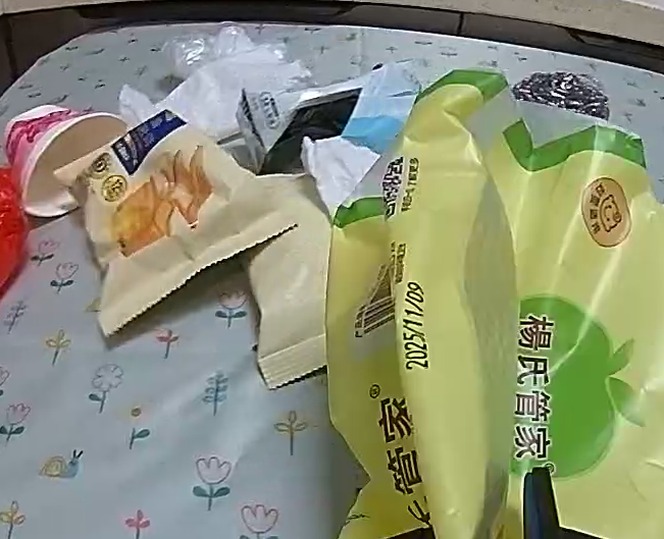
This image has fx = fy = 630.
Q1. Which of the spot at pixel (x=165, y=530) or the pink cup at (x=60, y=156) is the shorter distance from the camera?
(A) the spot at pixel (x=165, y=530)
(B) the pink cup at (x=60, y=156)
A1. A

Q2. Estimate how far from the lens the yellow-green plastic bag at (x=575, y=314) is.
(A) 137 millimetres
(B) 215 millimetres
A2. A

Q3. Between the spot at pixel (x=657, y=463) and the spot at pixel (x=169, y=174), which is further from where the shot was taken?
(A) the spot at pixel (x=169, y=174)
(B) the spot at pixel (x=657, y=463)
A3. A

Q4. For this image, determine the depth of the spot at pixel (x=125, y=475).
(A) 34 millimetres
(B) 253 millimetres
(C) 67 millimetres
(D) 130 millimetres
A4. B

